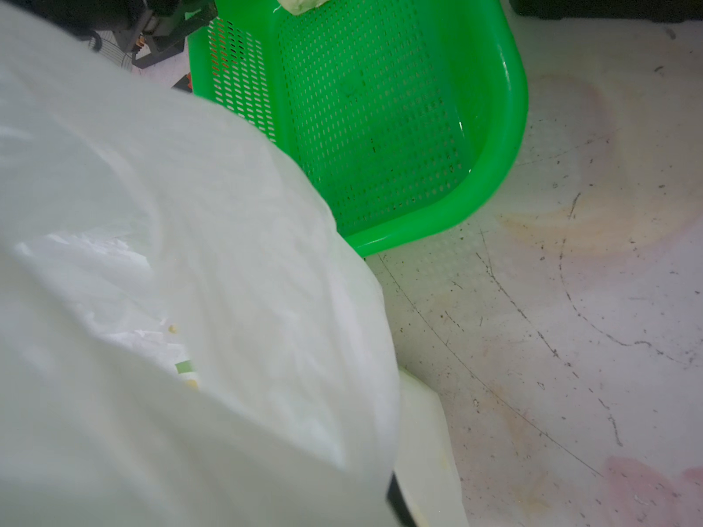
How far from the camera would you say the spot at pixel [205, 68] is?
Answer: The depth is 30.8 centimetres.
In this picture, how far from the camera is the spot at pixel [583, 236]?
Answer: 21.4 centimetres.
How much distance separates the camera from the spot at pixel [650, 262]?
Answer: About 19.5 centimetres from the camera.
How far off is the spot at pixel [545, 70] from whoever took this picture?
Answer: It's 22.8 centimetres away.
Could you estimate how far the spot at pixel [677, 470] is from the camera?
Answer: Somewhere near 18.7 centimetres.
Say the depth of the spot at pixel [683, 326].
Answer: It's roughly 18.7 centimetres from the lens.
